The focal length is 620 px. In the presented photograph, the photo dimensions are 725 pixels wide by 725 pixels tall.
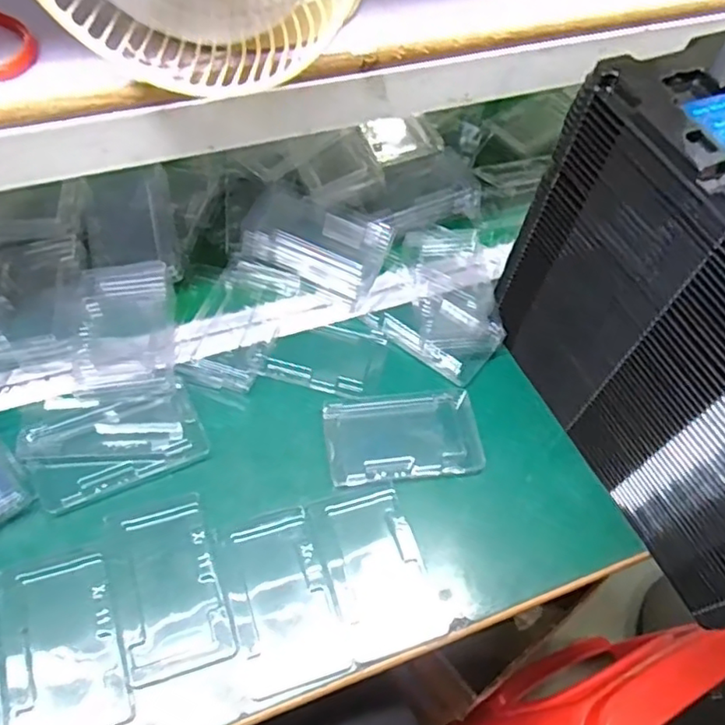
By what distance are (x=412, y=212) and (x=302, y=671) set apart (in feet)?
1.426

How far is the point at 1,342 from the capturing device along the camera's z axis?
1.671 feet

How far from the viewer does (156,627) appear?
0.423 metres

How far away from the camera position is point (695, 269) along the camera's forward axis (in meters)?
0.389

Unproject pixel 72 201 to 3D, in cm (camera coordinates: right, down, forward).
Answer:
(-26.7, -14.5, 58.3)

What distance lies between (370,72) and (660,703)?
0.703 m

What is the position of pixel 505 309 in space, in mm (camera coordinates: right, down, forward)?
(131, -46, 579)

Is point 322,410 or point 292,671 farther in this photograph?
point 322,410

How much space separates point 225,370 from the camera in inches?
21.42

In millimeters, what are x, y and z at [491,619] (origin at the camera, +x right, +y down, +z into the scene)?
(99, 197, 458)

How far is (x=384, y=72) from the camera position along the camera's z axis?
0.460 meters

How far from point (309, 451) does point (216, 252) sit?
0.255m

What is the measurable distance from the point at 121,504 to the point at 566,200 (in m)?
0.408

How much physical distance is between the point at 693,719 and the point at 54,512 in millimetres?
691

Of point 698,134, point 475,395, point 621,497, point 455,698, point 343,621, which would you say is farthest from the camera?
point 455,698

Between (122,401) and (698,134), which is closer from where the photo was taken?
(698,134)

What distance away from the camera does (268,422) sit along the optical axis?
20.83 inches

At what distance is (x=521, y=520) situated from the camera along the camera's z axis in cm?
50.0

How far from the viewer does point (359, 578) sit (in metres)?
0.458

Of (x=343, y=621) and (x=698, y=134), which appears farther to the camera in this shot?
(x=343, y=621)

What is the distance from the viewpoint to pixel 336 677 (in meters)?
0.421

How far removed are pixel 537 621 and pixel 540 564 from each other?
1.497ft

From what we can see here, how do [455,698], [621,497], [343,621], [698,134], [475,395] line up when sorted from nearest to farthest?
[698,134]
[343,621]
[621,497]
[475,395]
[455,698]
